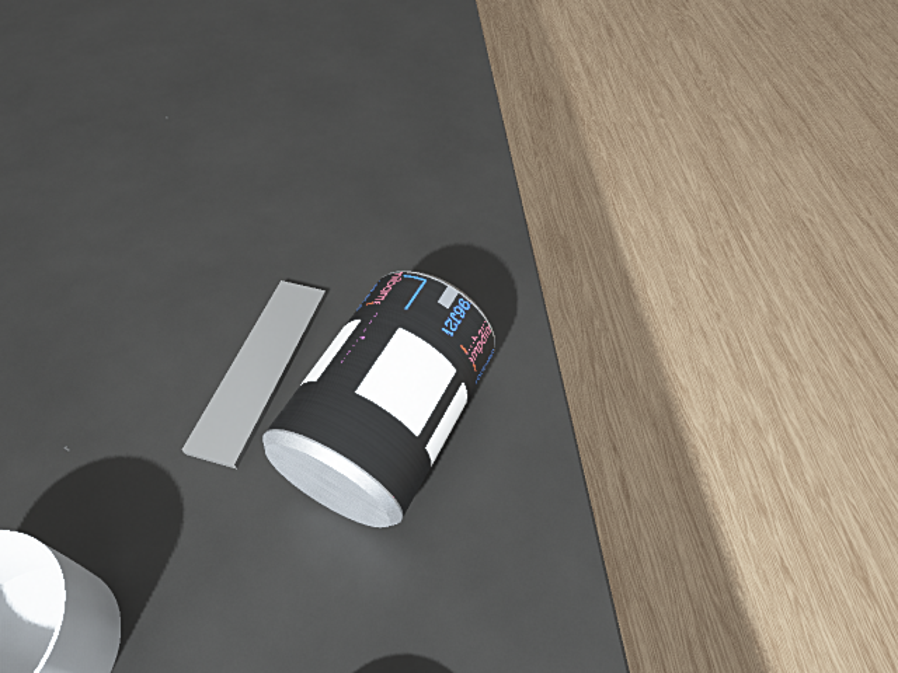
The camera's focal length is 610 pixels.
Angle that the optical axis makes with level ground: 54 deg
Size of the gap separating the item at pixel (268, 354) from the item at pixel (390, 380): 0.032 m
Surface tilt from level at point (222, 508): 0 deg
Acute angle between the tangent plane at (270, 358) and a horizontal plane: 0 deg
